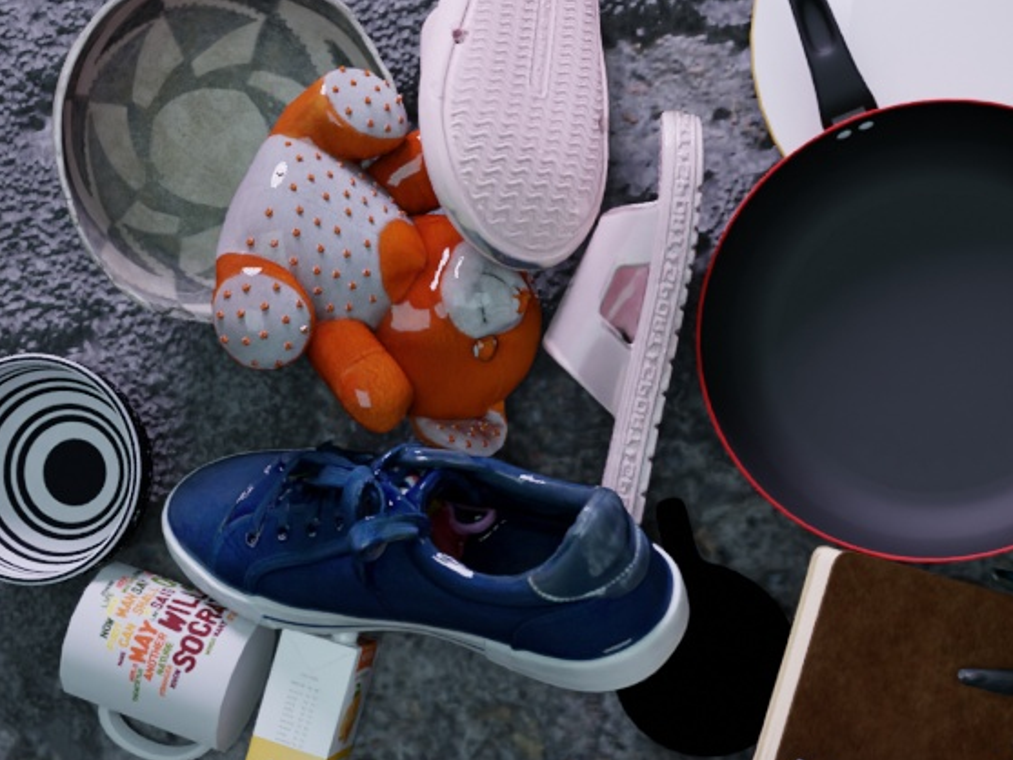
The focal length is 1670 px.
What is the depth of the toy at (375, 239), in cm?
80.5
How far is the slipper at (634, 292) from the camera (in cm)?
81.9
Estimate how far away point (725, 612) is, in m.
0.765
